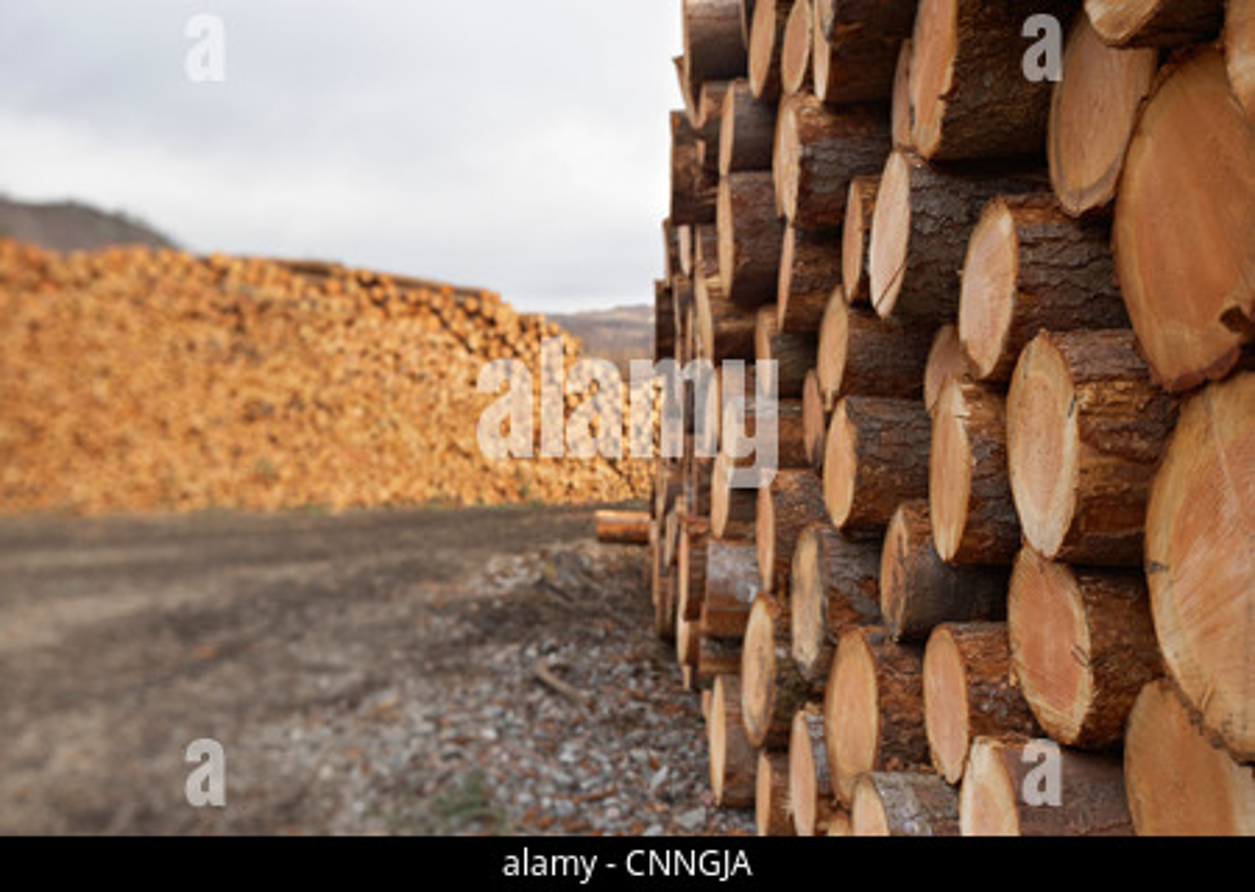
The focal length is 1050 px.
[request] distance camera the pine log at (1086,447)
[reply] 1.27m
